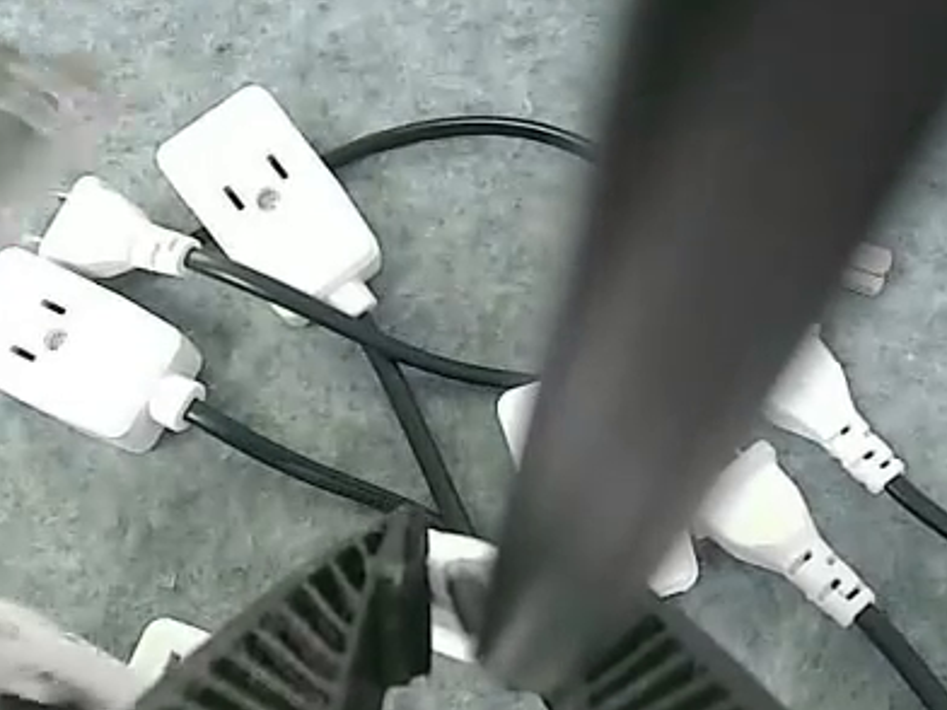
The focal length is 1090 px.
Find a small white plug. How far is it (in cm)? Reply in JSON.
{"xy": [100, 235], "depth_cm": 24.9}
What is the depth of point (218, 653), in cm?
9.9
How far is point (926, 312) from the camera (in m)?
0.253
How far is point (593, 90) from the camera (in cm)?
27.9
